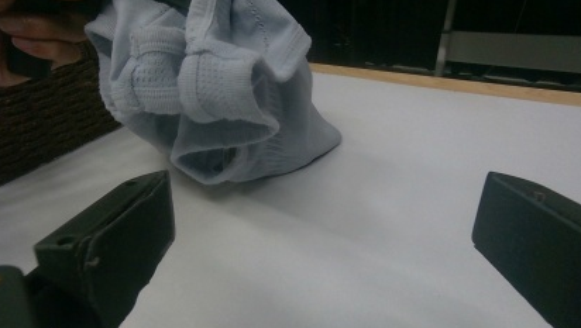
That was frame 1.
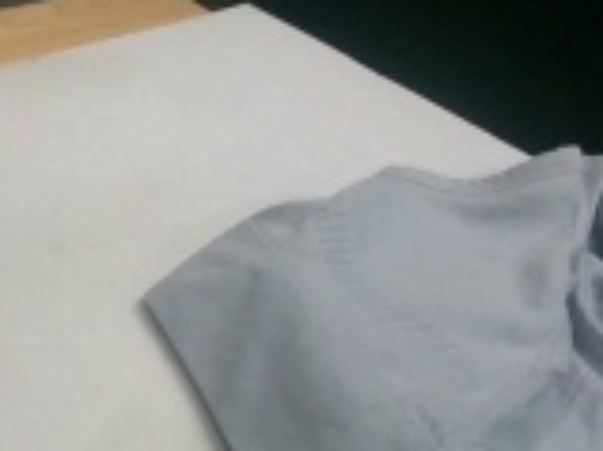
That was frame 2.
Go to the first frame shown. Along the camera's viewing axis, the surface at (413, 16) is 1.68 metres out.
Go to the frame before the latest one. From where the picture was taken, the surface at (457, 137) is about 0.32 metres away.
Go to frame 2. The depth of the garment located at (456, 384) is 0.32 metres.
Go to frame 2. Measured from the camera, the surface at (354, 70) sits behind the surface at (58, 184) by 0.19 metres.
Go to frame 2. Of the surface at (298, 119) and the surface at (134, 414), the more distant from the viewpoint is the surface at (298, 119).
